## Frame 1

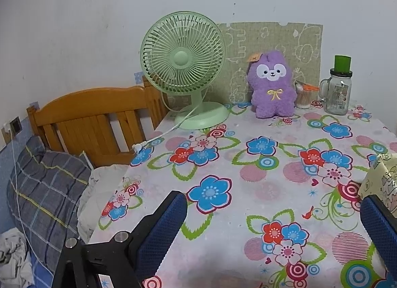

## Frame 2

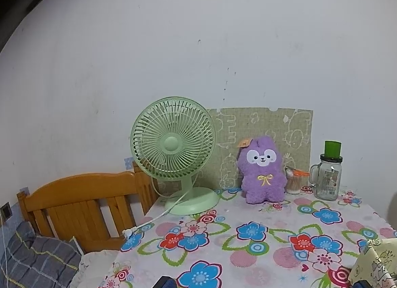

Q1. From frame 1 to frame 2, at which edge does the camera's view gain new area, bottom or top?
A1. top

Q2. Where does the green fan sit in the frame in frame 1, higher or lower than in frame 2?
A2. higher

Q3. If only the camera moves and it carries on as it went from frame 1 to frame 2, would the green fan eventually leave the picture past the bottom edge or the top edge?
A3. the bottom edge

